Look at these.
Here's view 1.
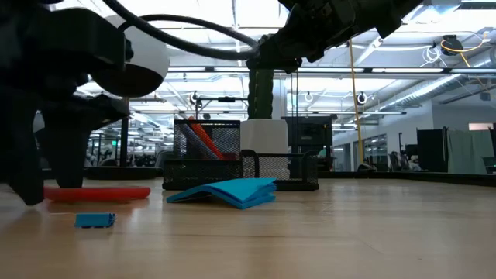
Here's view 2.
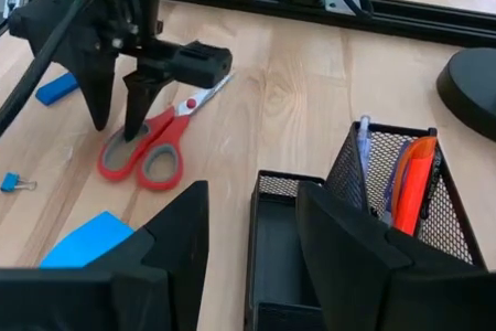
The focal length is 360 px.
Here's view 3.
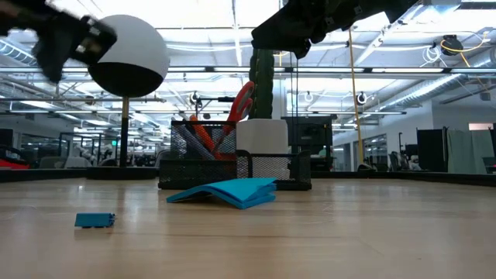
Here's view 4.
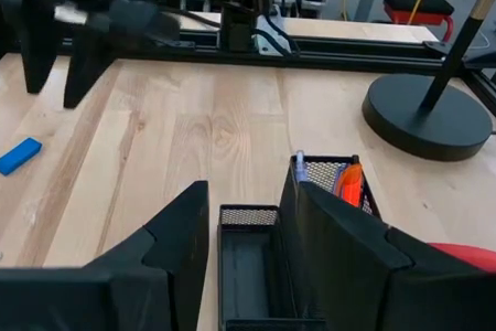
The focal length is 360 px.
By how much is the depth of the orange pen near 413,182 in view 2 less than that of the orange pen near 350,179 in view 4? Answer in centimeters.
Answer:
3.3cm
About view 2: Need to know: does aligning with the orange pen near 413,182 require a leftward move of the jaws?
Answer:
no
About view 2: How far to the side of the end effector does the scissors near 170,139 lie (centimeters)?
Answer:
left by 5.4cm
